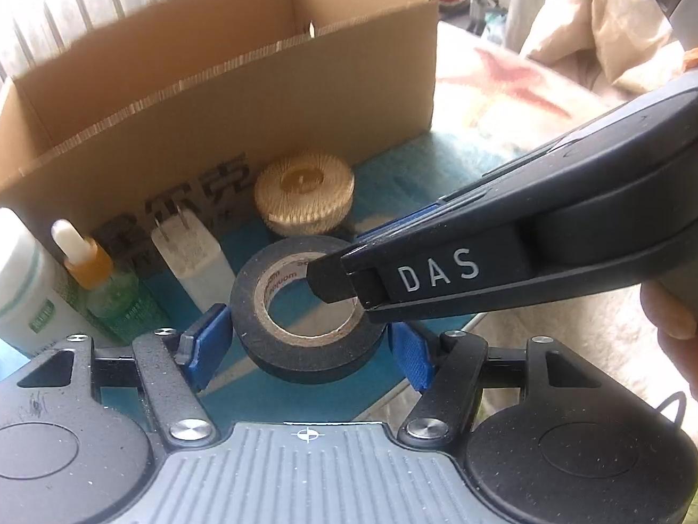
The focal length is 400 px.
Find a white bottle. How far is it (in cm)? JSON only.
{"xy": [5, 274], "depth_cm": 13.9}
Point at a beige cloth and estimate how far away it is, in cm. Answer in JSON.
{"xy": [601, 23], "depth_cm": 35.4}
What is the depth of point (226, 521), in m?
0.041
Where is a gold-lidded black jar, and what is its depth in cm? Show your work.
Pixel: (304, 195)
Endpoints: (253, 197), (354, 190)
Apparent size = √((354 − 253)² + (197 − 190)²) = 101 px
Real size ≈ 5.6 cm
Distance from the camera = focal length × real size / apparent size = 400 × 5.6 / 101 = 22.2 cm
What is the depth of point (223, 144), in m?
0.224
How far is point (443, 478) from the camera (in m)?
0.050
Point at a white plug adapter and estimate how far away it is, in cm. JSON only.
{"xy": [194, 263], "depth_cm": 19.8}
